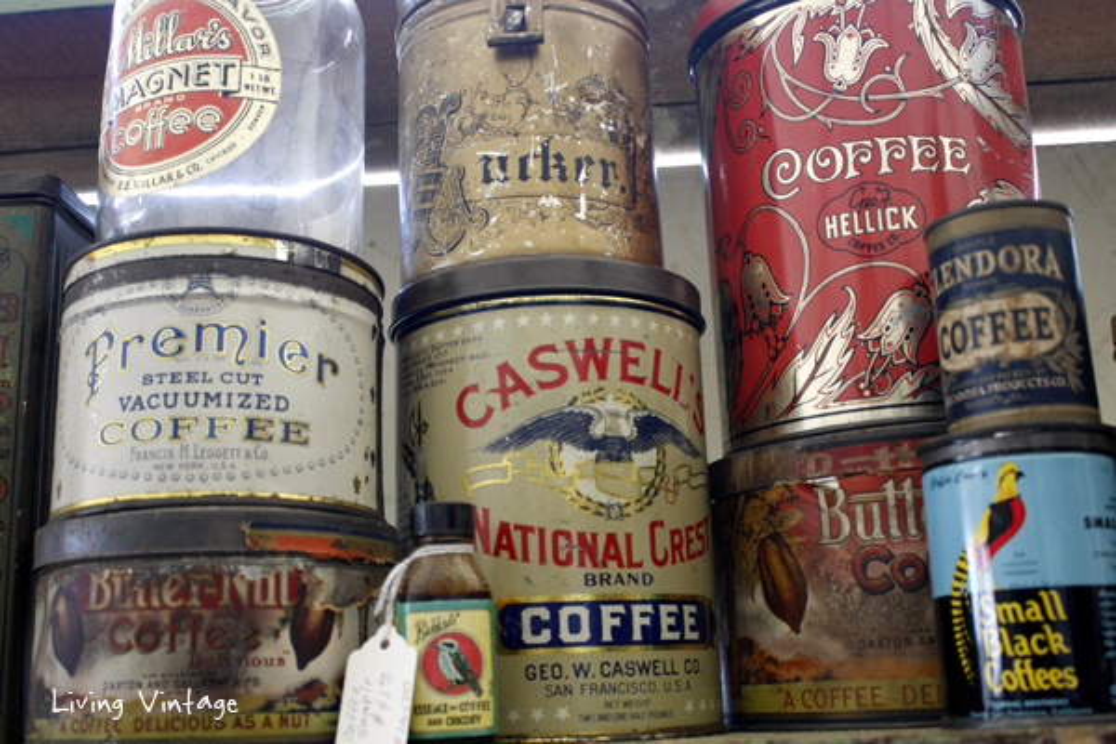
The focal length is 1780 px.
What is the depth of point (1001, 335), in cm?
66.0
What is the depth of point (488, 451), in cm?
73.1
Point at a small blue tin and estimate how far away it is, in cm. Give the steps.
Location: (1010, 317)
Edges: (994, 203), (1025, 423)
Span in pixels = √((1025 − 994)² + (423 − 203)²) = 222 px
Physical span ≈ 8.3 cm
Depth = focal length × physical span / span in pixels = 1780 × 8.3 / 222 = 66.5 cm
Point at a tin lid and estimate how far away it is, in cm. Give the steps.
Location: (214, 536)
Edges: (36, 536), (397, 536)
Span in pixels = 397 − 36 = 361 px
Physical span ≈ 13.6 cm
Depth = focal length × physical span / span in pixels = 1780 × 13.6 / 361 = 67.1 cm
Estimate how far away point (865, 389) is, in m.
0.756
